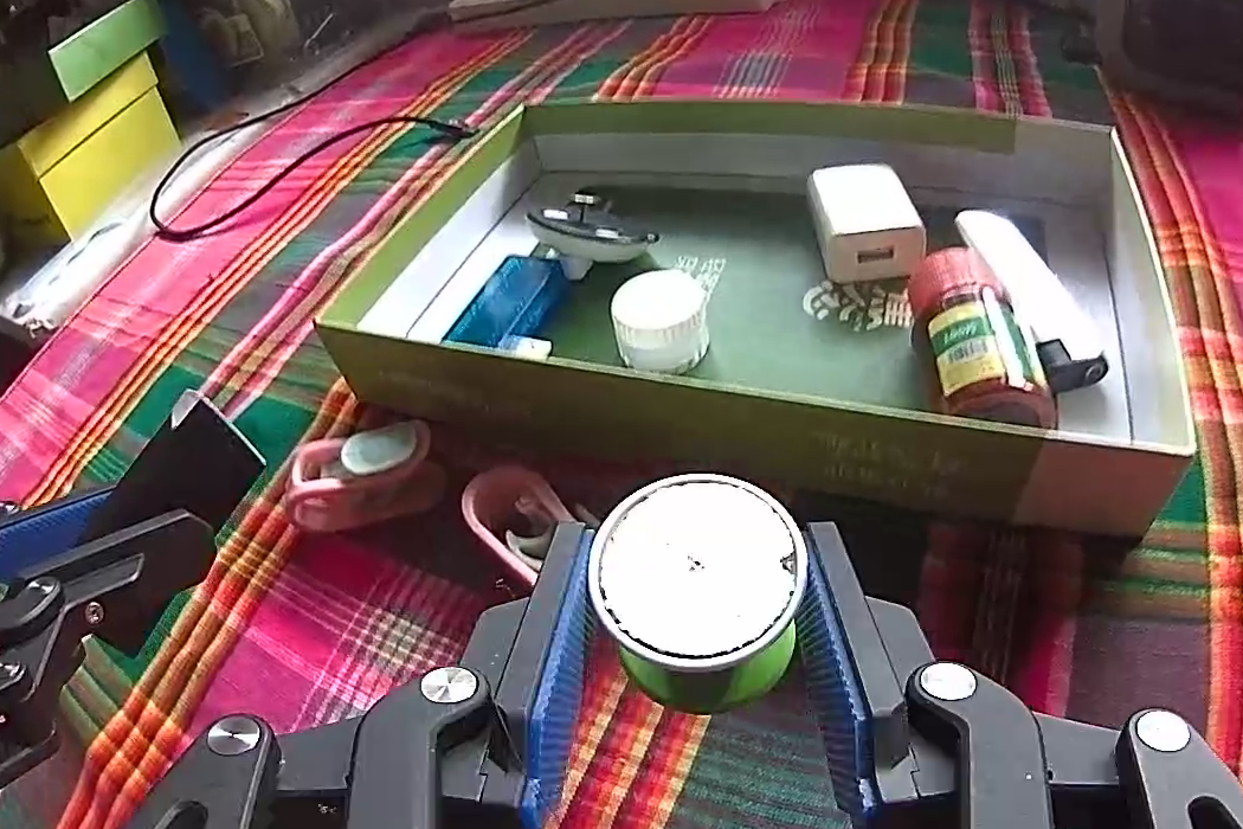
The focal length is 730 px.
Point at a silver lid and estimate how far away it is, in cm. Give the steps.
Pixel: (700, 576)
Edge pixels: (588, 573), (806, 573)
Span in pixels = 806 − 588 = 218 px
Actual span ≈ 3.4 cm
Depth = focal length × actual span ÷ span in pixels = 730 × 3.4 ÷ 218 = 11.4 cm
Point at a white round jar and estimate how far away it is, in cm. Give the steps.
Pixel: (661, 317)
Edge pixels: (612, 323), (707, 320)
Span in pixels = √((707 − 612)² + (323 − 320)²) = 95 px
Actual span ≈ 2.7 cm
Depth = focal length × actual span ÷ span in pixels = 730 × 2.7 ÷ 95 = 20.7 cm
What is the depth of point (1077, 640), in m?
0.141
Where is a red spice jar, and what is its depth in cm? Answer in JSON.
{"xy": [978, 339], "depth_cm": 16.7}
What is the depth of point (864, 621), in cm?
9.1
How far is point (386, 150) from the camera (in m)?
0.373
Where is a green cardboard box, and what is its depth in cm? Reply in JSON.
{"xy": [1096, 475], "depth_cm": 14.4}
